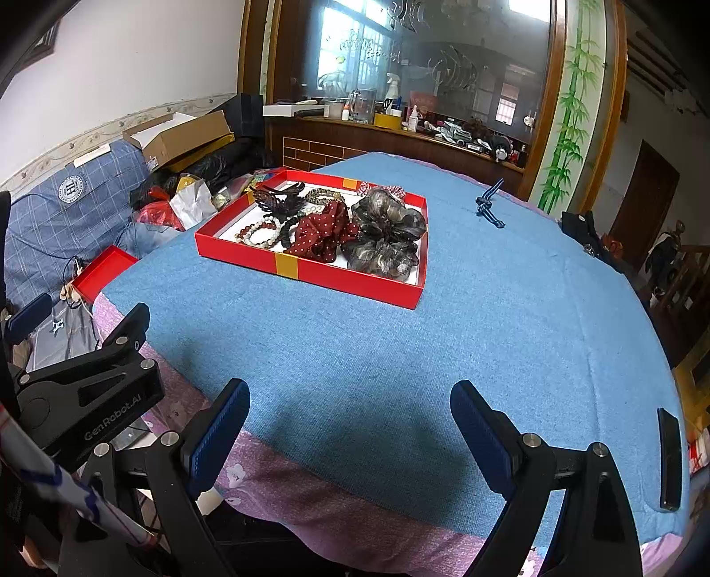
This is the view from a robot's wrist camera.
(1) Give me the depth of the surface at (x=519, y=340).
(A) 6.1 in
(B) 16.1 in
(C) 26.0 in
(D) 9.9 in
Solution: (D) 9.9 in
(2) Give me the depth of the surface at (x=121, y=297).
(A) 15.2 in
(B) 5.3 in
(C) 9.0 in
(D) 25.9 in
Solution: (C) 9.0 in
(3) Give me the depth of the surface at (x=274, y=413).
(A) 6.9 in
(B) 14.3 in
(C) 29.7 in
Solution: (A) 6.9 in
